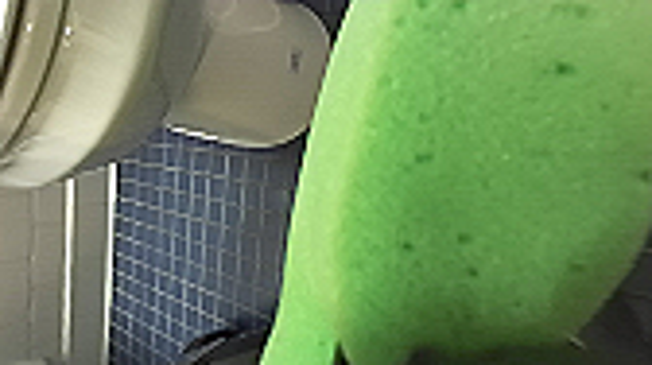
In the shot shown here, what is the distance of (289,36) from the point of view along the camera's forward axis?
458mm

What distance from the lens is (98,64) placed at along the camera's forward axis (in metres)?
0.215

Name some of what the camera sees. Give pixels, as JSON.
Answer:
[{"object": "green sponge", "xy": [487, 176]}]

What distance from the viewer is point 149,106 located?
28.9cm

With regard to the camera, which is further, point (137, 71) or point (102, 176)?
point (102, 176)

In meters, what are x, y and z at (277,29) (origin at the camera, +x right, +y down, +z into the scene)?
(-0.052, -0.206, 0.445)

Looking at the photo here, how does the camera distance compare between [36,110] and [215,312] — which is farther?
[215,312]

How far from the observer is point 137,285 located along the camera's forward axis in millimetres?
872

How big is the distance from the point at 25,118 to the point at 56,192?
0.743m

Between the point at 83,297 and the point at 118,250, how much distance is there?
0.494ft

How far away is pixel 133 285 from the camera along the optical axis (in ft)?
2.885

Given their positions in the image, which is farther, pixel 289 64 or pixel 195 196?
pixel 195 196

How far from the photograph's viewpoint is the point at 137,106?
26.6 centimetres

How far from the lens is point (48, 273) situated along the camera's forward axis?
2.713 feet

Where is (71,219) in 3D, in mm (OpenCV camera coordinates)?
(-615, 85, 845)

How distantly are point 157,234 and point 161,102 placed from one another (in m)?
0.599

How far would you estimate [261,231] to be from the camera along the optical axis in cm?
66.4

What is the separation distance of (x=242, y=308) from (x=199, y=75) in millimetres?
489
